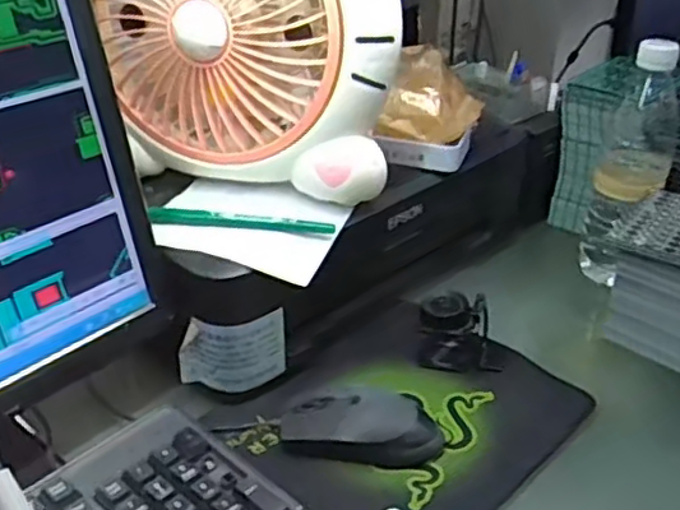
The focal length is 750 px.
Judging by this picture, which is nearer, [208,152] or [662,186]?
[208,152]

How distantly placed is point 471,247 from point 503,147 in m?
0.104

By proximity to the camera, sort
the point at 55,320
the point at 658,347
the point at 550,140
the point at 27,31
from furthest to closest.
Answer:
the point at 550,140
the point at 658,347
the point at 55,320
the point at 27,31

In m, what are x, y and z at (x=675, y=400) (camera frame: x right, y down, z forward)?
(0.264, 0.115, 0.574)

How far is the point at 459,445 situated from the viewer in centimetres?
52.9

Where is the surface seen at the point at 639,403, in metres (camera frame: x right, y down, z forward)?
(0.239, 0.118, 0.582)

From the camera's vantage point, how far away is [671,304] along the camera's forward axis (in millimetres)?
566

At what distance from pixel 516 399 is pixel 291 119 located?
0.270 metres

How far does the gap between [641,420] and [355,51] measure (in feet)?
1.168

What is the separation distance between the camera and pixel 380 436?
514 millimetres

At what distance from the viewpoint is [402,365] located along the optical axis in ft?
1.980

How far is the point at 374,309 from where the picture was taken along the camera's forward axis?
618 mm

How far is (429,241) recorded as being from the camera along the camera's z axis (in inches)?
29.21

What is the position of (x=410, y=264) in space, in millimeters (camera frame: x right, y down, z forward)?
(70, 10, 744)

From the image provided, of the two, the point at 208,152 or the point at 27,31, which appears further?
the point at 208,152

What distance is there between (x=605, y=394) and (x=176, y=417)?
0.319 metres

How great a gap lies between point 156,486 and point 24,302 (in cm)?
13.9

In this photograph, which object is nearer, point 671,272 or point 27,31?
point 27,31

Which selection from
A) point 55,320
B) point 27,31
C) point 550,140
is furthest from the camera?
point 550,140

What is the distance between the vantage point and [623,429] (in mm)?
572

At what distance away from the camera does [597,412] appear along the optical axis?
1.885 feet

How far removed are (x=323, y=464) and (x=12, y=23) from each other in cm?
33.1

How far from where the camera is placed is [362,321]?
611 mm
